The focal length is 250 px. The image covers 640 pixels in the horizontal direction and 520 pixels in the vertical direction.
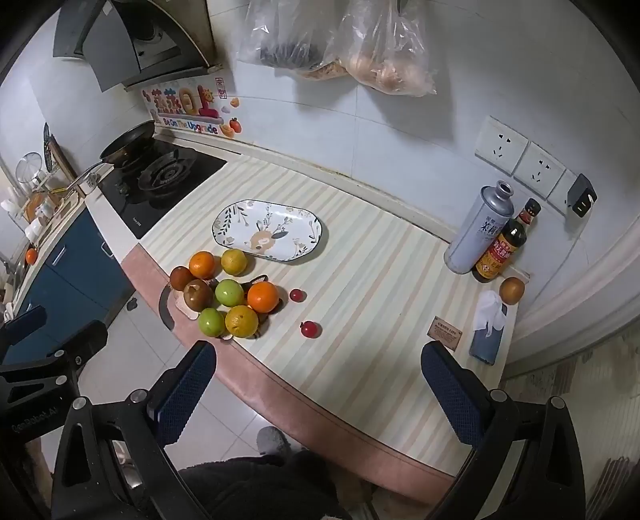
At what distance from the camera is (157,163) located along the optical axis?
29.56 inches

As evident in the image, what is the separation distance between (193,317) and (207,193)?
404 mm

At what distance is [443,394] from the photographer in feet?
0.283

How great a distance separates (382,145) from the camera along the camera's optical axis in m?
0.495

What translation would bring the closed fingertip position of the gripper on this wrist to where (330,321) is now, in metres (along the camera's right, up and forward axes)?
(0.023, -0.060, 0.355)

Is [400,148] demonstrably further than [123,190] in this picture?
No

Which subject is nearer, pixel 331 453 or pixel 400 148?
pixel 331 453

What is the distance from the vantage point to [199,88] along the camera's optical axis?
62.2cm

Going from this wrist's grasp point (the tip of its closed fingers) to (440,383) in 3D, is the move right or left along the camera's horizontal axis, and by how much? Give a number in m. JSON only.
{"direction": "right", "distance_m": 0.052}

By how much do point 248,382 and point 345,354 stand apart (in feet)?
0.629

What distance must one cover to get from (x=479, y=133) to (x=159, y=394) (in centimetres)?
53.7

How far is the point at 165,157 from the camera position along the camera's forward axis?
0.762 m

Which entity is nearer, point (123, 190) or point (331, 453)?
point (331, 453)

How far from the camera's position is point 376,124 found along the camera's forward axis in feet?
1.509

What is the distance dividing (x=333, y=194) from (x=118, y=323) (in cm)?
165.9

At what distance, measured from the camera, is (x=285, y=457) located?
0.883 meters

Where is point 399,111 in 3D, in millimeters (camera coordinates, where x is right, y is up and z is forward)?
(163, 324, 403)

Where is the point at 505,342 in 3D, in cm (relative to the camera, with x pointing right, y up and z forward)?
(43.1, -16.2, 43.8)

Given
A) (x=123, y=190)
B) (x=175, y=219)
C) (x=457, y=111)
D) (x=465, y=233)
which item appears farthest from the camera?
(x=123, y=190)

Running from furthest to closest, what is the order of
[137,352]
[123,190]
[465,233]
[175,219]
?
[137,352] > [123,190] > [175,219] > [465,233]

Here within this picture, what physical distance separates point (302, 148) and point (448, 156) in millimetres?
402

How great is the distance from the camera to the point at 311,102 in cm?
49.6

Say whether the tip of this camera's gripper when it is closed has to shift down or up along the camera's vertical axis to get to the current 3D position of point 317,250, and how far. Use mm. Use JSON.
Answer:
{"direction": "up", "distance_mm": 87}

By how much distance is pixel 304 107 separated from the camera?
0.519 metres

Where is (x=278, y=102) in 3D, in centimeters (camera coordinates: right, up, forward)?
(-10.7, 45.5, 54.6)

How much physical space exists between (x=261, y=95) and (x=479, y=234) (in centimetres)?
64.9

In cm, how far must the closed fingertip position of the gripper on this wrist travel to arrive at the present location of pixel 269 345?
36.0
